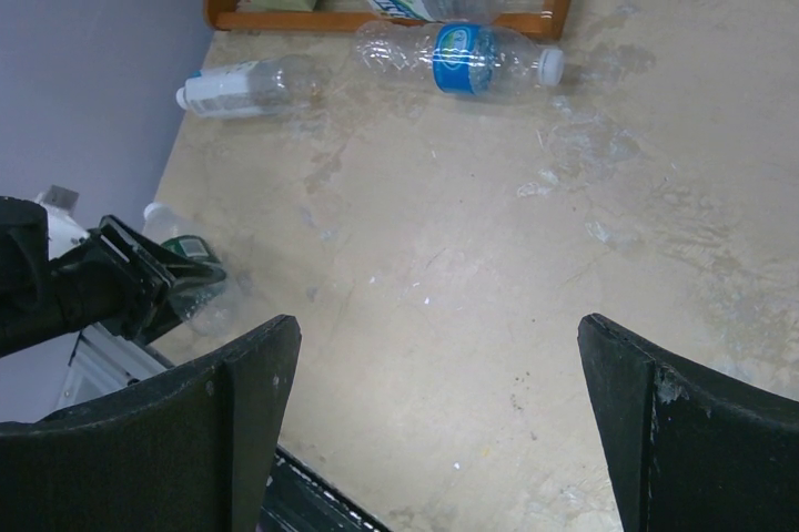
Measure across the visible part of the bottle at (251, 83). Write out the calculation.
Real span ≈ 6.3 cm
Opposite edges: (248, 61), (256, 116)
Span in the image = √((256 − 248)² + (116 − 61)²) = 56 px
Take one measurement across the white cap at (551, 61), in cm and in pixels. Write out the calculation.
Real span ≈ 3.2 cm
Opposite edges: (551, 48), (551, 85)
Span in the image = 85 − 48 = 37 px
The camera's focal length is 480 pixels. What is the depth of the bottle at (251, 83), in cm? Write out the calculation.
Distance from the camera = focal length × real span ÷ span in the image = 480 × 6.3 ÷ 56 = 54.0 cm
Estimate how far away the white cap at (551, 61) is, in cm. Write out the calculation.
Distance from the camera = focal length × real span ÷ span in the image = 480 × 3.2 ÷ 37 = 41.5 cm
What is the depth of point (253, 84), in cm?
55.6
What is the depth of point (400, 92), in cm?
54.1
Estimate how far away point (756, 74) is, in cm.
39.4
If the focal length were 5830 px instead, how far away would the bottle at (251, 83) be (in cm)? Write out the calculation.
Distance from the camera = focal length × real span ÷ span in the image = 5830 × 6.3 ÷ 56 = 655.9 cm
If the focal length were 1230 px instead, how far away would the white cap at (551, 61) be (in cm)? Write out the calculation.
Distance from the camera = focal length × real span ÷ span in the image = 1230 × 3.2 ÷ 37 = 106.4 cm
